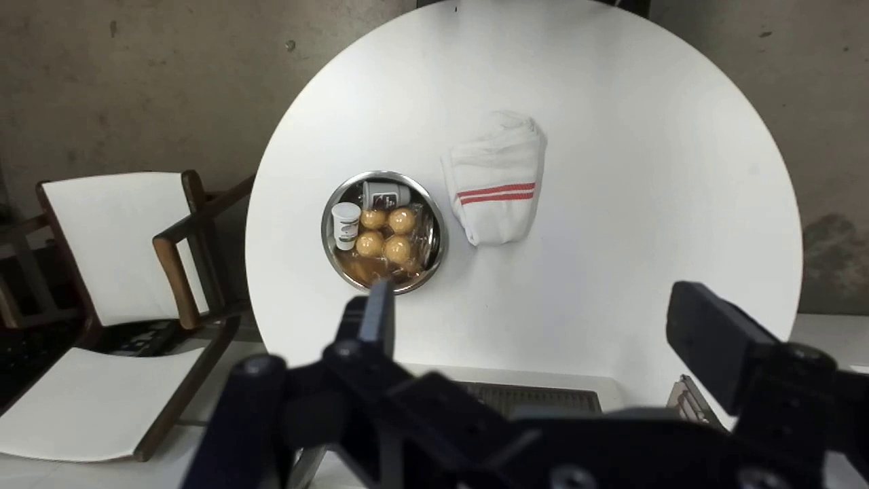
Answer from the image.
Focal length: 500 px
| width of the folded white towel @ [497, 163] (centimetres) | 16.0 |
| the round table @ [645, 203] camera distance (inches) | 32.6 |
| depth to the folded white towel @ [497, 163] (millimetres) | 813 |
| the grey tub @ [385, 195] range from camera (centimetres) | 80.8 |
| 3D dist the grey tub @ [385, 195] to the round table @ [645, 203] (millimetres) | 430 |
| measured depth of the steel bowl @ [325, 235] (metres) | 0.843 |
